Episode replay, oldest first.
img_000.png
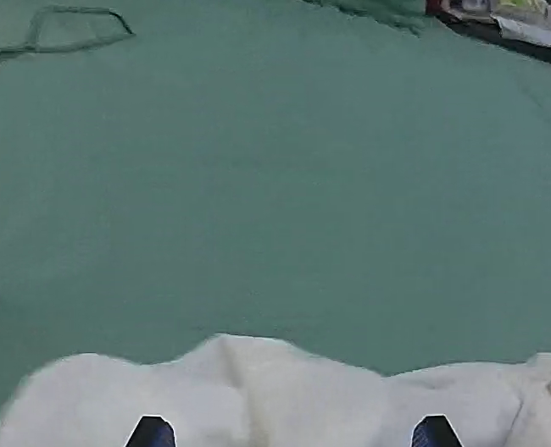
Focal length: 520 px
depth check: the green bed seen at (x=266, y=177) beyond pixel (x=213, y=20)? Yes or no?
no
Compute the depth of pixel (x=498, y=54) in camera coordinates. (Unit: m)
approx. 0.994 metres
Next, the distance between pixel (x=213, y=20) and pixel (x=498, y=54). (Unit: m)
approx. 0.611 metres
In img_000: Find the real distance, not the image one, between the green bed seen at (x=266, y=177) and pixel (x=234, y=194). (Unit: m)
approx. 0.037 metres
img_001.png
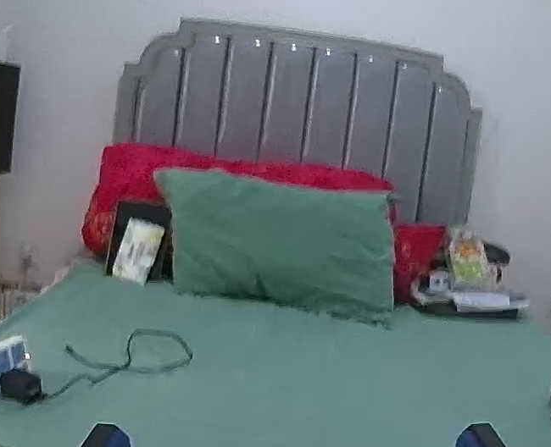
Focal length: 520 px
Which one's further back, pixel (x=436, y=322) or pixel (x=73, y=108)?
pixel (x=73, y=108)
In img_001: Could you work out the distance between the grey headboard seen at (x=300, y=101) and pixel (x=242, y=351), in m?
approx. 1.212 metres
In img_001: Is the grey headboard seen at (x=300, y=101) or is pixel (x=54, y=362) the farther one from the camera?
the grey headboard seen at (x=300, y=101)
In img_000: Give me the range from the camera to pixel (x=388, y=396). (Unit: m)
approx. 0.180 metres
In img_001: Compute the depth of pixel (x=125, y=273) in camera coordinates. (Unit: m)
approx. 1.515 metres
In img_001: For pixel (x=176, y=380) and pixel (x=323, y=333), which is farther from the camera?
pixel (x=323, y=333)
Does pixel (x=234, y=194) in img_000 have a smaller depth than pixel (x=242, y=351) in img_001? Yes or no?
yes
